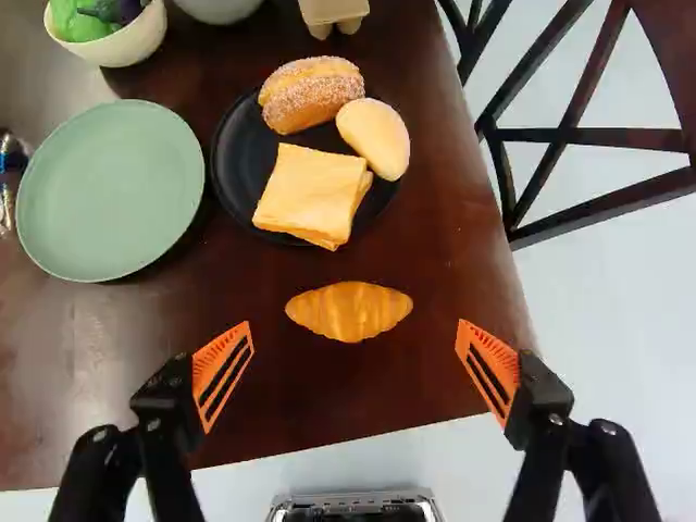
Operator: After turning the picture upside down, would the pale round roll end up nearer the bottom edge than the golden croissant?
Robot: yes
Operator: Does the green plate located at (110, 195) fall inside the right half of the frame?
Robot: no
